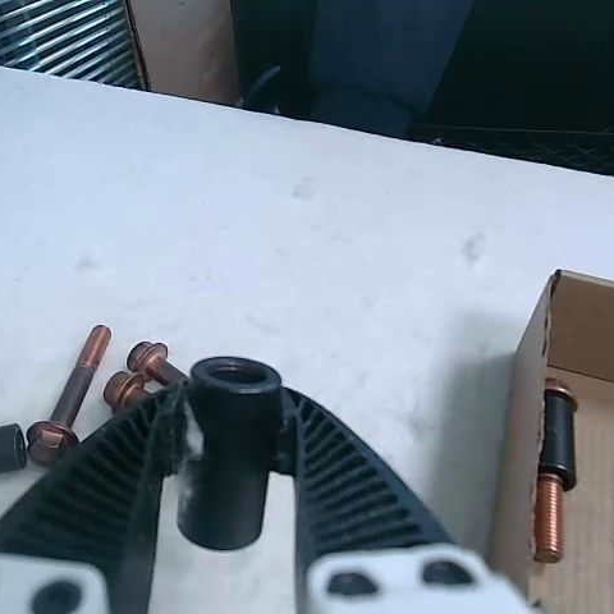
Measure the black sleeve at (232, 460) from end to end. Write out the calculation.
Physical size ≈ 4.4 cm
Edge pixels: (226, 551), (239, 358)
Size in pixels = √((239 - 226)² + (551 - 358)²) = 193 px
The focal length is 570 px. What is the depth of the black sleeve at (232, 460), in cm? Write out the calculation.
Distance from the camera = focal length × physical size / size in pixels = 570 × 4.4 / 193 = 13.0 cm
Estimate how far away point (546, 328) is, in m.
0.22
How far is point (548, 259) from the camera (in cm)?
32.7
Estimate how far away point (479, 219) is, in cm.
35.6
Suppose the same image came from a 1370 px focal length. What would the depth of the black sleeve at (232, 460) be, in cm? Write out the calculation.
Distance from the camera = focal length × physical size / size in pixels = 1370 × 4.4 / 193 = 31.2 cm
